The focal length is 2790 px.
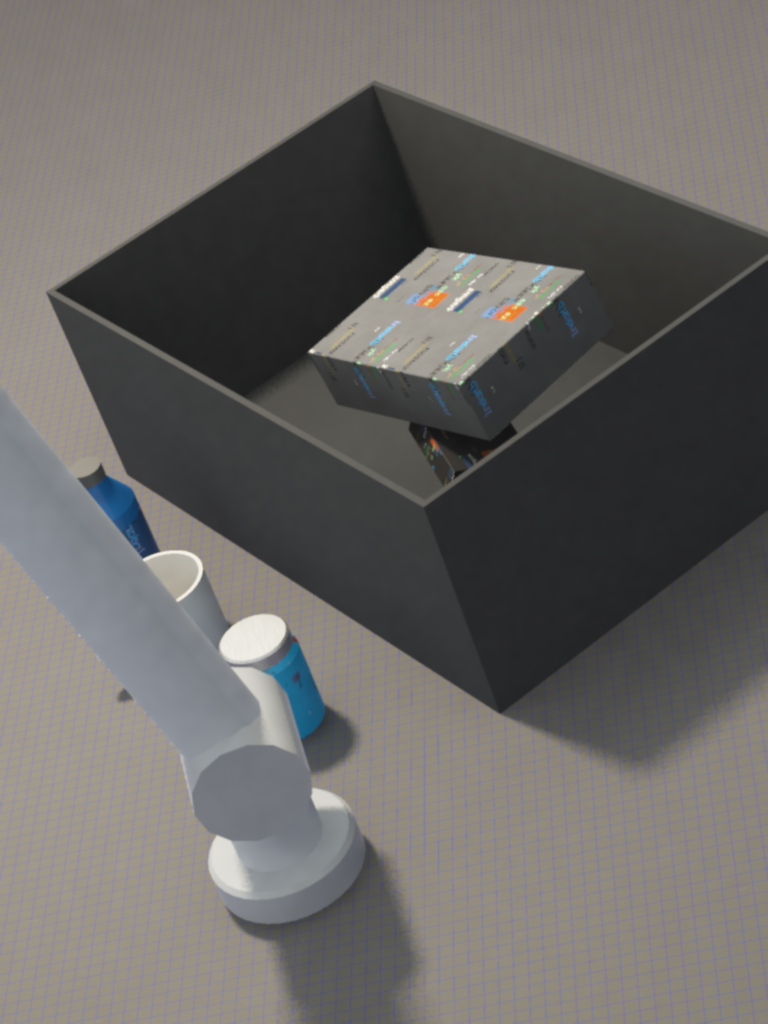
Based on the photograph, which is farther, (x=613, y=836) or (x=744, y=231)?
(x=744, y=231)

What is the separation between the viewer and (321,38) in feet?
10.998

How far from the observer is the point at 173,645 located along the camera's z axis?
2030 mm

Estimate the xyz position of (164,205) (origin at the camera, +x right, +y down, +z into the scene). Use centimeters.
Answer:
(-24.7, -34.5, 313.9)

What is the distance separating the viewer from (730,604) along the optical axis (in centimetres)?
230.1

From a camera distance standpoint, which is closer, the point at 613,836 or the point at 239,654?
the point at 613,836

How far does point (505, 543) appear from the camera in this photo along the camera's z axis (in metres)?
2.217

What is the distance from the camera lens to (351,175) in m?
2.754

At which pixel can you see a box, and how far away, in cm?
(461, 341), 232.6 cm

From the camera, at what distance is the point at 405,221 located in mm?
2813

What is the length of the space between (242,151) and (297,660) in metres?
1.043

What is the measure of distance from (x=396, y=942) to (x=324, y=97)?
1383mm

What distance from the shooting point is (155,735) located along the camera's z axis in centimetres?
239.2

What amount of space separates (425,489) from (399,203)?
382mm

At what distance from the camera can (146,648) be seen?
6.623 feet

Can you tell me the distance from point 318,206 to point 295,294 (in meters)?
0.090

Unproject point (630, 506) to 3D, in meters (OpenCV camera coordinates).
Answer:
(0.202, -0.004, 2.285)

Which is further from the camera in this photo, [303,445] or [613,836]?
[303,445]
